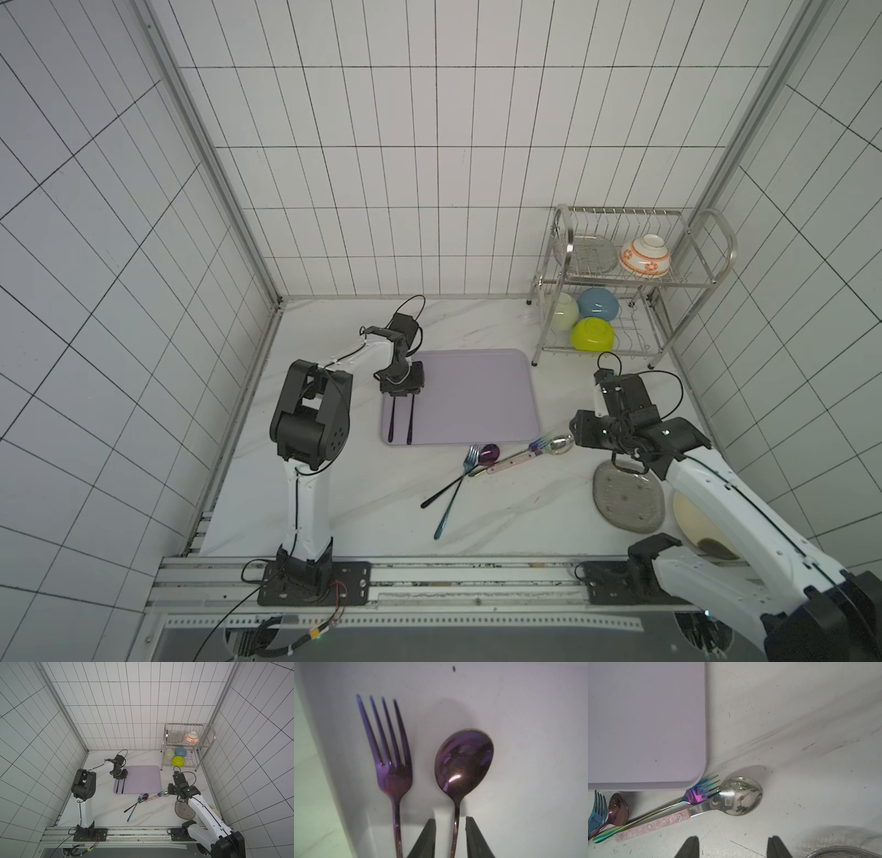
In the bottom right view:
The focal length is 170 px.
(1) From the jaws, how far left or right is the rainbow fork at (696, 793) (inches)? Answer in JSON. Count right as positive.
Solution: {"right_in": -2.0}
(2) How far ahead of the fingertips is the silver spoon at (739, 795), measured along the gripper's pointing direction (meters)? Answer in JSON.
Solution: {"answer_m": 0.082}
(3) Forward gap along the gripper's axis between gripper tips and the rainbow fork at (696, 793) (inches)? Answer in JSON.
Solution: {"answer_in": 4.2}
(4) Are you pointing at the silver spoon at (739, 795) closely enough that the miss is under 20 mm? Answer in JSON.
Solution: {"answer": false}
